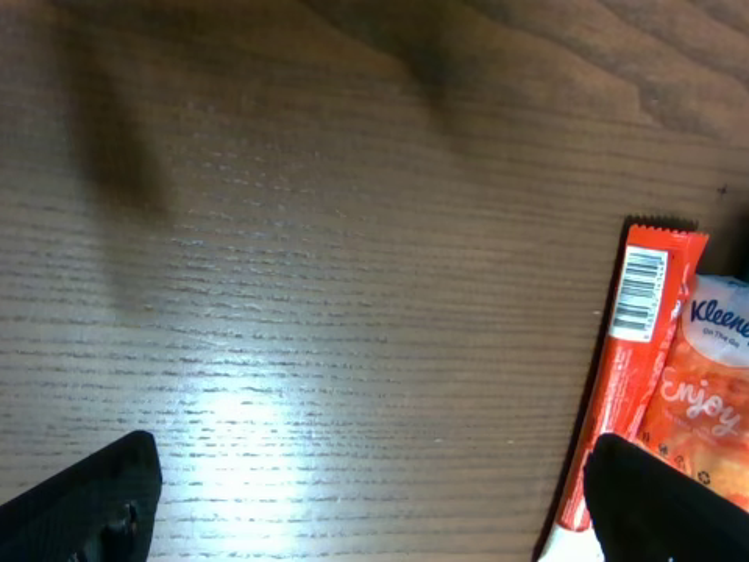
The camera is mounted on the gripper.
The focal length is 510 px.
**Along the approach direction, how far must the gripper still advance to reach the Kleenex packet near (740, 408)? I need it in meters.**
~0.064 m

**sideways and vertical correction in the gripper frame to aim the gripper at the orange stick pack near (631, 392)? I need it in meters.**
right 0.099 m, down 0.049 m

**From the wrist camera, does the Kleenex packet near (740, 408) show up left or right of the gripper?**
right

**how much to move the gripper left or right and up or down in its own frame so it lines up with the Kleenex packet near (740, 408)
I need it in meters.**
right 0.127 m, down 0.042 m

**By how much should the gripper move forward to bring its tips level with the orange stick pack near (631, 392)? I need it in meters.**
~0.082 m

